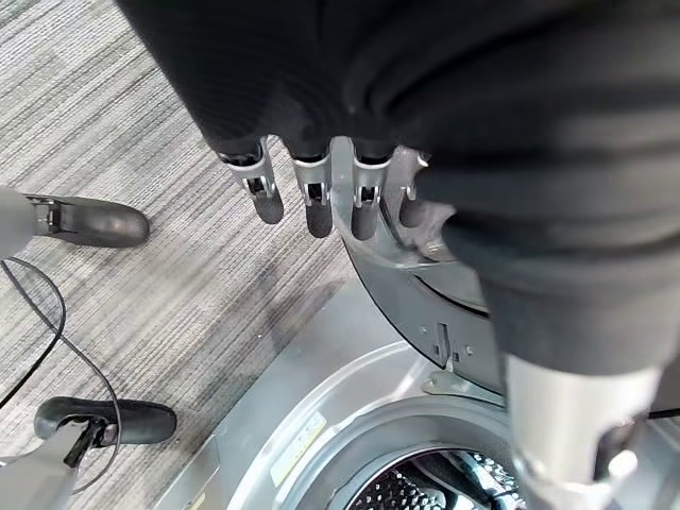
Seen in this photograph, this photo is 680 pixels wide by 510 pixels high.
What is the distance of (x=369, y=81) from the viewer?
59 mm

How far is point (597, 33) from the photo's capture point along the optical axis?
1.52 inches

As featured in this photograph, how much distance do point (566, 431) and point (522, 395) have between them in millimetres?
10

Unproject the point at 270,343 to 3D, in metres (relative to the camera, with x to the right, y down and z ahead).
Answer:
(-0.133, 0.121, 0.583)

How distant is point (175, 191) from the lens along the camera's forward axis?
528 millimetres

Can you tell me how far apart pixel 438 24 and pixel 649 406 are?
225 mm

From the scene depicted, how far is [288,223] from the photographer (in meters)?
0.58

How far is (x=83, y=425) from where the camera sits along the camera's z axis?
45.9 cm

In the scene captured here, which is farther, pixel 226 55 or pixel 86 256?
pixel 86 256

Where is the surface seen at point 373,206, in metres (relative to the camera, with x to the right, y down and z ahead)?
(0.013, -0.033, 0.162)

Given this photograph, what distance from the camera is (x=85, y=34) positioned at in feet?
1.66

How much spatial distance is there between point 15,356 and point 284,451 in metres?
0.40

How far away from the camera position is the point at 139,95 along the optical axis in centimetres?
52.2

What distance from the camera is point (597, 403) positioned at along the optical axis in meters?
0.06

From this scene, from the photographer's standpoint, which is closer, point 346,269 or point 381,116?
point 381,116

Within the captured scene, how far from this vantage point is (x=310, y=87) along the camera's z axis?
0.07 m

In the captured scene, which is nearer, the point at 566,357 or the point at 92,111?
the point at 566,357

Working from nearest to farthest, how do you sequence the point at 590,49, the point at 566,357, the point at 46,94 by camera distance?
1. the point at 590,49
2. the point at 566,357
3. the point at 46,94

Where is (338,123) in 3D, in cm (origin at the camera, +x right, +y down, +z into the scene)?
(-0.2, -3.5, 7.7)

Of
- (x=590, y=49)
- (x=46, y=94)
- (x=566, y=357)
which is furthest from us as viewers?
(x=46, y=94)

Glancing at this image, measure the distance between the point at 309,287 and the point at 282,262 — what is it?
6.6 cm

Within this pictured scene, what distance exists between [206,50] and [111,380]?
0.58 m

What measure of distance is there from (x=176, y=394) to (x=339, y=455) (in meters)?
0.31
